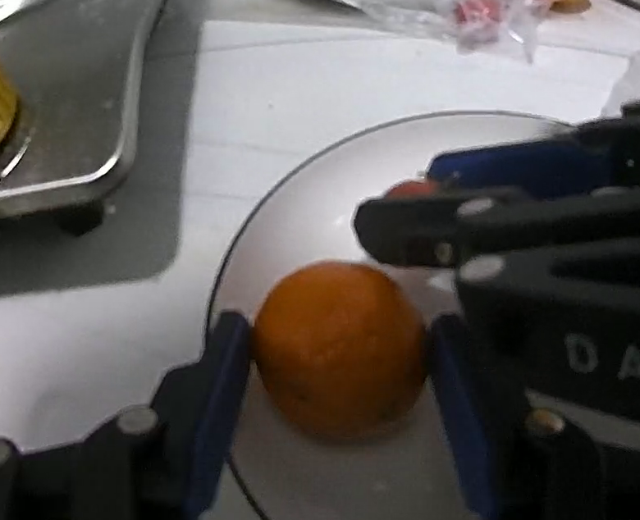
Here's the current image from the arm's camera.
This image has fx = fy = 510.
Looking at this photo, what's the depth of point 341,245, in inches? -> 6.5 inches.
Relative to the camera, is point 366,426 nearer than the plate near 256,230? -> Yes.
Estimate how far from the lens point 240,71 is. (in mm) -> 285 millimeters.
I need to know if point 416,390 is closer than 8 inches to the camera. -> Yes.
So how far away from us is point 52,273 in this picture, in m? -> 0.187 meters.
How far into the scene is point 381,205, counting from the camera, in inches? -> 5.0 inches.
